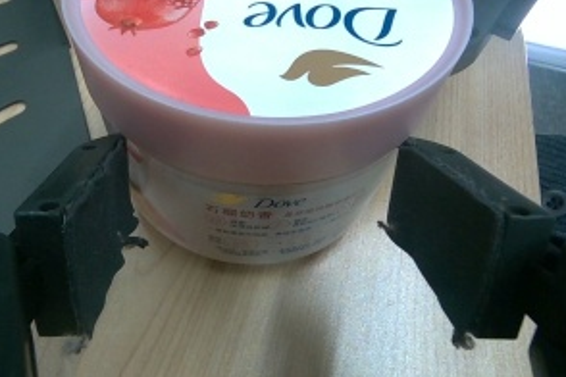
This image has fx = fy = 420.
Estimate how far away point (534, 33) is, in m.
1.151
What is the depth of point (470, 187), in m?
0.073
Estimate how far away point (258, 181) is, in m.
0.080
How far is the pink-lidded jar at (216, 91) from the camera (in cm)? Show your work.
True size ~ 6.6 cm
Edge pixels: (91, 91), (436, 91)
Size in pixels = 436 - 91 = 345 px
Distance from the camera = focal length * true size / size in pixels = 420 * 6.6 / 345 = 8.0 cm
